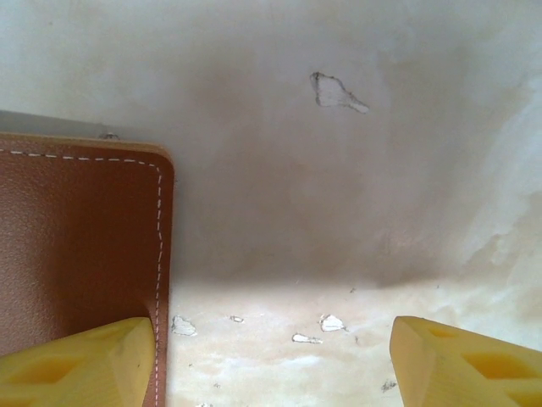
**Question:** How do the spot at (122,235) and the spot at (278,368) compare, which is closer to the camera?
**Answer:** the spot at (122,235)

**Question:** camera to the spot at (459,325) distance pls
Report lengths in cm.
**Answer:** 12.1cm

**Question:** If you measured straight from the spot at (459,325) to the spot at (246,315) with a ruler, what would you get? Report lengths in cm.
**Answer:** 8.0cm

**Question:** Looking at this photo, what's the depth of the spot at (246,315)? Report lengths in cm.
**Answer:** 10.2cm

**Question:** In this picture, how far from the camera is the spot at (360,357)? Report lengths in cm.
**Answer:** 11.9cm

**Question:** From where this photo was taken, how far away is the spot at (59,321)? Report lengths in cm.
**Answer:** 8.8cm

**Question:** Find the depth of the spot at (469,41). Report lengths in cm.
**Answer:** 8.1cm

